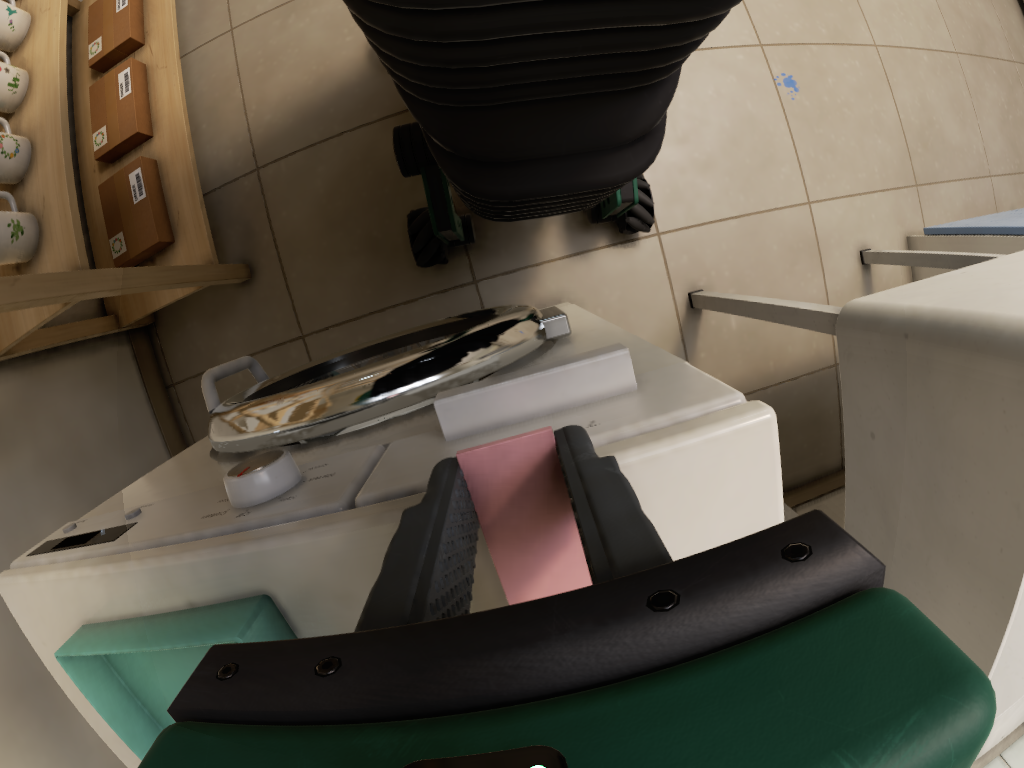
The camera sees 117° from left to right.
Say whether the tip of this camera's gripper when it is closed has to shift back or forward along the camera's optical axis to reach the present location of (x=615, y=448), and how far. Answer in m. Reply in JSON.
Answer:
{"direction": "forward", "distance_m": 0.042}

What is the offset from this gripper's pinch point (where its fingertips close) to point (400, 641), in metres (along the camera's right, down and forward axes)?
(-0.018, 0.007, -0.115)

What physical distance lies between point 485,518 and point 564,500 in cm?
2.9

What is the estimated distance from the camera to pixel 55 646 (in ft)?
0.83

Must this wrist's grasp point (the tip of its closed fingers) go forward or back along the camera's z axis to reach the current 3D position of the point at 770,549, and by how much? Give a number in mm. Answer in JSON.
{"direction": "back", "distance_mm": 119}

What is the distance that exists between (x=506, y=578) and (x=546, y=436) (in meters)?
0.06

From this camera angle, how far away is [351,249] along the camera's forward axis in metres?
1.01

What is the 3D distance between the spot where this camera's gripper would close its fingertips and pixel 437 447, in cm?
12.1

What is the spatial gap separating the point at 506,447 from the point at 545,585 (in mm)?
58

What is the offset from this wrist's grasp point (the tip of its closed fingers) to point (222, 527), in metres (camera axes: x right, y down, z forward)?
(-0.171, 0.052, 0.070)

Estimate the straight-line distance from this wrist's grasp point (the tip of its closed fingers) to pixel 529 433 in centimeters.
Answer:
2.1

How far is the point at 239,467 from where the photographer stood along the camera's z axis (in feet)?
0.96

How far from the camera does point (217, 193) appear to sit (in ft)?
3.19

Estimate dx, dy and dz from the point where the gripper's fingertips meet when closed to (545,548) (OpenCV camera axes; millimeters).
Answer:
(11, 28, -5)

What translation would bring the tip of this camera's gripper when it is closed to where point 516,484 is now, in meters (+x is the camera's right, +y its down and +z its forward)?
(0.000, 0.002, -0.011)

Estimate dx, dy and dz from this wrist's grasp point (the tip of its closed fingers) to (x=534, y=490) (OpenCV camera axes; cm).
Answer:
(0.6, 0.5, -1.0)

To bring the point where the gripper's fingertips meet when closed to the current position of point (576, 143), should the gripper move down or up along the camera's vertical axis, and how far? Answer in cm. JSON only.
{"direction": "up", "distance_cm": 24.8}

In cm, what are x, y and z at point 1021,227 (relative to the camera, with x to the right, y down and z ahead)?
(104.4, -32.1, 61.2)

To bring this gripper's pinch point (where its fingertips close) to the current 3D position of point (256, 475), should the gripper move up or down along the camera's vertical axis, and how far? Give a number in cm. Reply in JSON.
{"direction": "down", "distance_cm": 2.3}

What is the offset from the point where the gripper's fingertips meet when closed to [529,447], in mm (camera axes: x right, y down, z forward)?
(5, -11, -14)
